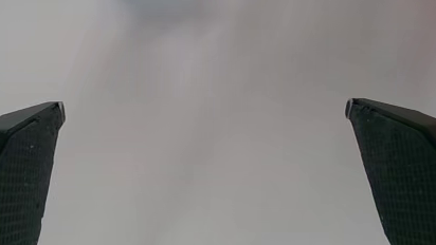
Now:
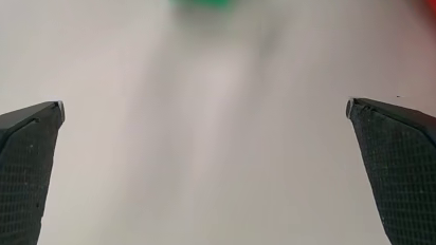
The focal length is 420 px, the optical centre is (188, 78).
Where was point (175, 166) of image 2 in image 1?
[176, 18]
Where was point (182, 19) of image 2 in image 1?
out of view
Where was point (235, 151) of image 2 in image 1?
[234, 7]
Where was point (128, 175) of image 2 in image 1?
[131, 24]
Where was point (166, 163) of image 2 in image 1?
[168, 15]
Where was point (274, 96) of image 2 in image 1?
out of view
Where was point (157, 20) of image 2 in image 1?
out of view
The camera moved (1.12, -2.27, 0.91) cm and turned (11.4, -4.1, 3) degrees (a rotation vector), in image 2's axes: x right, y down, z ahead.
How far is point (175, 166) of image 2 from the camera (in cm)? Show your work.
Same point in image 1: (176, 18)
Lens distortion: small
Corrected for the turn = (176, 18) rotated by (-11.4, 4.1, -3) degrees = (205, 102)
Shift in y = 102 - 166 = -64 px
Pixels from centre = 102 - 78 = 24 px
Depth = (focal length * move down - pixels from centre * move ahead) / shift = (420 * (-2.27) - 24 * 0.91) / (-64) = (-953.4 - 21.84) / (-64) = -975.24 / (-64) = 15.2 cm
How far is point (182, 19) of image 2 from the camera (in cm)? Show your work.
Same point in image 1: out of view, so can't triangulate
Depth by eye: about 18.3 cm
